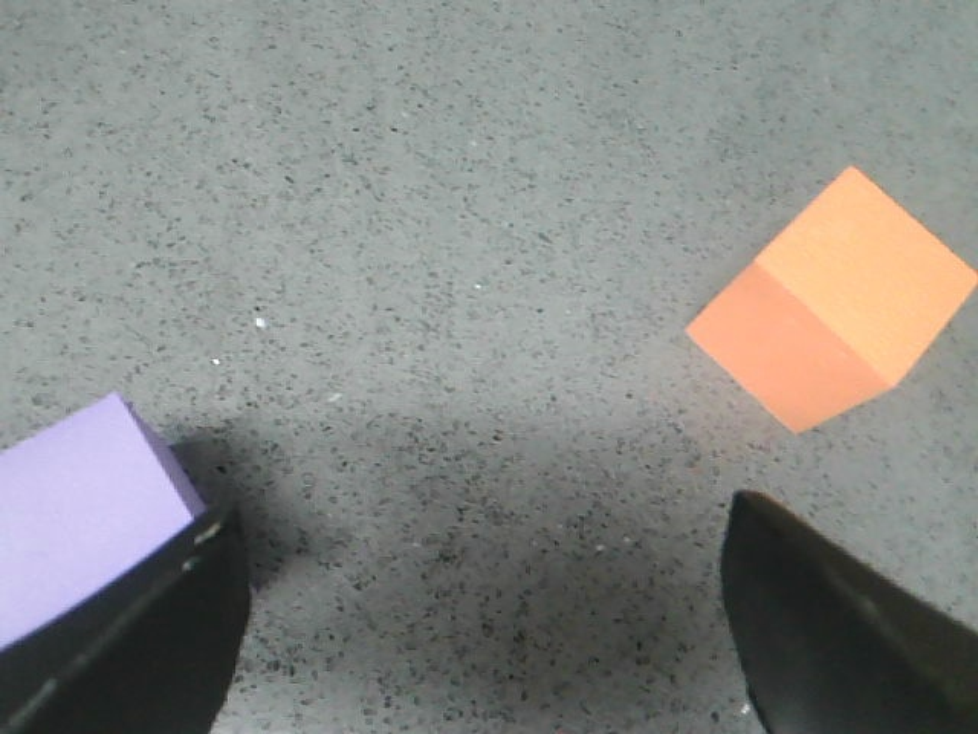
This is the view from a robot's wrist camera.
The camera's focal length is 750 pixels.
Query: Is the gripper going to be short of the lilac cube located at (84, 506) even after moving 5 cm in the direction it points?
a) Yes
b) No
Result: a) Yes
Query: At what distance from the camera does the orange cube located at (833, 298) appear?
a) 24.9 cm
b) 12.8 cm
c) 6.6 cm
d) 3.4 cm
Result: a) 24.9 cm
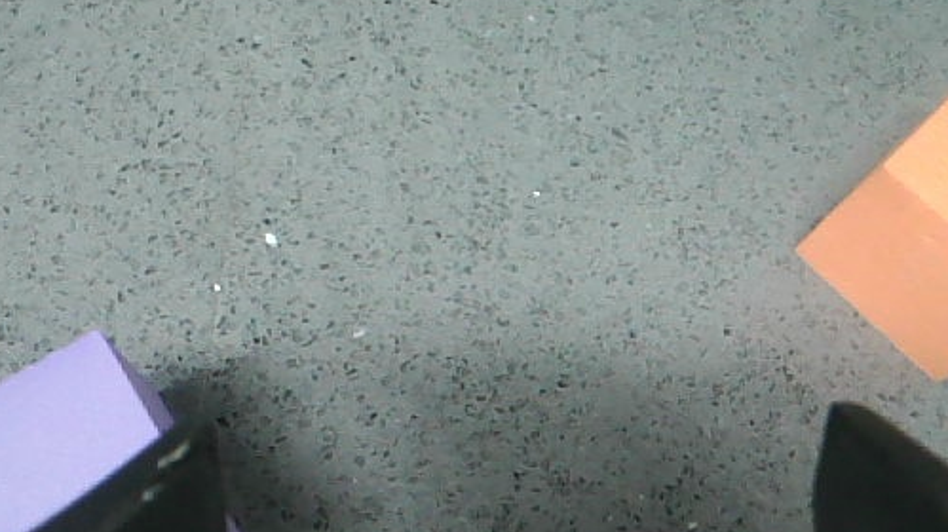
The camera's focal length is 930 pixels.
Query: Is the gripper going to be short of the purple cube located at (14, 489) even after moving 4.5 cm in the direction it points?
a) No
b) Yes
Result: b) Yes
